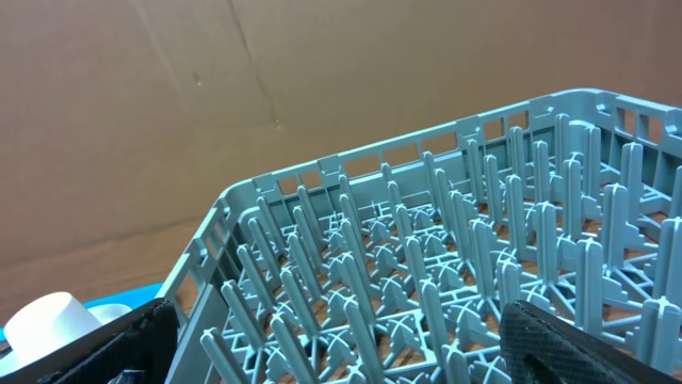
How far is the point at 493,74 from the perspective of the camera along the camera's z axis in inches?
21.46

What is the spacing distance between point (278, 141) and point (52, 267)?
530 millimetres

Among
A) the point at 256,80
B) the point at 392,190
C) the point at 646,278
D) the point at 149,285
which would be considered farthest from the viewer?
the point at 256,80

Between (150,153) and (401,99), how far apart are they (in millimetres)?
459

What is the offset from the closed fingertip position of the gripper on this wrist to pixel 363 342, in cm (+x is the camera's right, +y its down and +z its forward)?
(1.9, 7.7, 15.8)

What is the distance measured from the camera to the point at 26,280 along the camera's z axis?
666 millimetres

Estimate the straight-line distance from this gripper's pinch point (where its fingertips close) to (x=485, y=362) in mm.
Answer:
204

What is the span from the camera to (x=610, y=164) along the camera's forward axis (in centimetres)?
40.4

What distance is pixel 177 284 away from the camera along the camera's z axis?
1.001ft

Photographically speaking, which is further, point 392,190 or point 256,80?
point 256,80

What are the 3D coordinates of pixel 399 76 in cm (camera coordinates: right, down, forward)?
(9.8, -18.3, 55.3)

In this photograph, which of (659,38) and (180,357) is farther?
(659,38)

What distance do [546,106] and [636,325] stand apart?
0.291 meters

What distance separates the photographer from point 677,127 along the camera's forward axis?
0.317 m

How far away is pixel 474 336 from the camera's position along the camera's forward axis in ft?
0.895

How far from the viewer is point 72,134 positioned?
62.3 centimetres

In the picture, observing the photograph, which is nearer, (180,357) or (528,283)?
(180,357)

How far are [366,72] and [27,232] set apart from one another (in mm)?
771

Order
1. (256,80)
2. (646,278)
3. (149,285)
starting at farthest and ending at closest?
(256,80) → (149,285) → (646,278)

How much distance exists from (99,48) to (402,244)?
56.9 centimetres

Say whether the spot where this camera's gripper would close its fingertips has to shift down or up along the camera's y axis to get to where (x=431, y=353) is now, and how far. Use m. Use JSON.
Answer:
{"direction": "down", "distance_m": 0.096}

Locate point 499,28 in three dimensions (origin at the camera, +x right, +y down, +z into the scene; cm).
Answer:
(24.3, -24.5, 51.7)

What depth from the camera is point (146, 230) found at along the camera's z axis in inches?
27.67

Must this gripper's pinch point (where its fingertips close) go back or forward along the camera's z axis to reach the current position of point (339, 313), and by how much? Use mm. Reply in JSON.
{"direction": "forward", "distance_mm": 250}

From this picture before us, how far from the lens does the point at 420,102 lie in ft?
1.867

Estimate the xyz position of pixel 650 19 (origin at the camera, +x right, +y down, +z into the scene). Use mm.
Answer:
(458, -250, 503)

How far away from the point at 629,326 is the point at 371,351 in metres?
0.181
